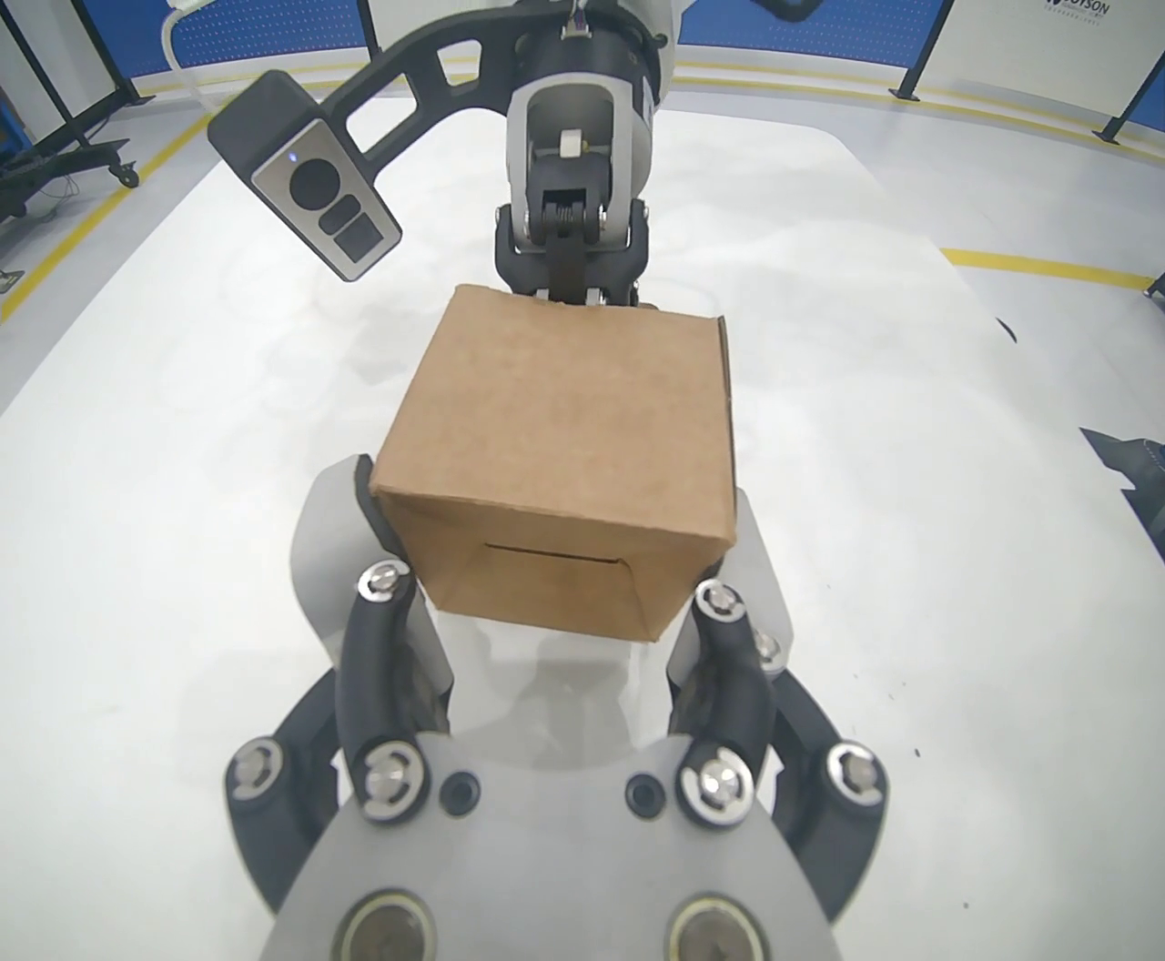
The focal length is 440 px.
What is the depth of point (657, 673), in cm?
15.2
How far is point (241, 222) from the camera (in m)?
0.298
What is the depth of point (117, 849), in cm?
11.4
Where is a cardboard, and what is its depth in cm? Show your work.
Location: (552, 479)
Opposite edges: (385, 441), (734, 487)
Size in the image = sqrt((734 - 385)^2 + (487 - 441)^2) = 352 px
True size: about 7.8 cm
Distance = focal length * true size / size in the image = 440 * 7.8 / 352 = 9.8 cm
